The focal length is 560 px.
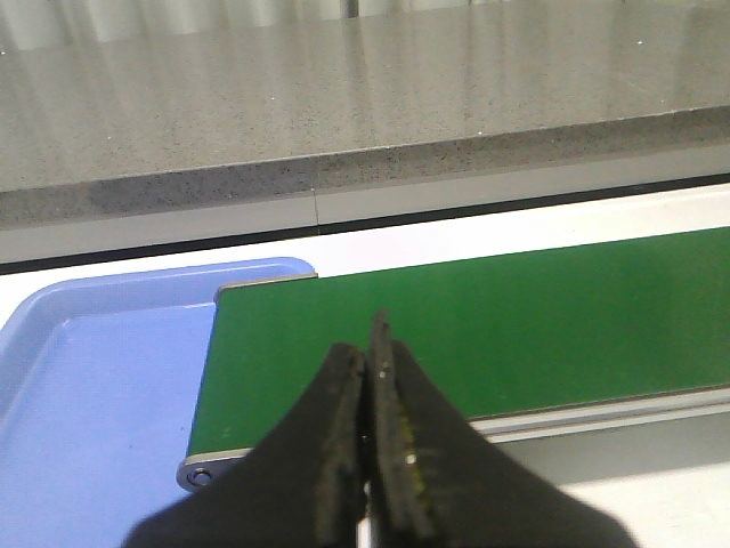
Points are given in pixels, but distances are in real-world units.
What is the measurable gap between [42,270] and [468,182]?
469 millimetres

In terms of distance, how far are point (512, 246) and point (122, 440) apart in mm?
389

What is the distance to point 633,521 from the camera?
0.327 metres

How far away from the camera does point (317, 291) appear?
421mm

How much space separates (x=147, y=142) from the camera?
0.626 metres

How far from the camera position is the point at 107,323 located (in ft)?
1.684

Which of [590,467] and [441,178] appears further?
[441,178]

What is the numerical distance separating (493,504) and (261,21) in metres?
1.128

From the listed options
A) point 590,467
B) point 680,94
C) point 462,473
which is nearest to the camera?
point 462,473

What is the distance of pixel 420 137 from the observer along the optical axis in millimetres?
583

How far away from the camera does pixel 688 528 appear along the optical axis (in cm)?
32.0

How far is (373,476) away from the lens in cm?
8.7

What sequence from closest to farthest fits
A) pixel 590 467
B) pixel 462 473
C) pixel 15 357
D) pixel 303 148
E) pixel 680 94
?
pixel 462 473, pixel 590 467, pixel 15 357, pixel 303 148, pixel 680 94

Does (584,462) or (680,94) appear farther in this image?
(680,94)

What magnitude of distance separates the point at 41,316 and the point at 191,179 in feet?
0.601

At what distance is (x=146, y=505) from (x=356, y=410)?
1.084 feet

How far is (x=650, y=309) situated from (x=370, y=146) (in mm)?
308

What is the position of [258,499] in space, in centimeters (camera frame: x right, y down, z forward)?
(-1.2, 2.8, 6.3)

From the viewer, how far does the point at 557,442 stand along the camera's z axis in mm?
371

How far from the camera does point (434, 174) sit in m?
0.593

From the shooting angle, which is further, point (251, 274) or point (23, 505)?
point (251, 274)

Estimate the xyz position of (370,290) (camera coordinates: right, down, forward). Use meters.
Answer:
(0.003, 0.031, 0.417)

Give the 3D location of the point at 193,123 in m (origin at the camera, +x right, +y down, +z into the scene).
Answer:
(-0.204, -0.147, 0.664)
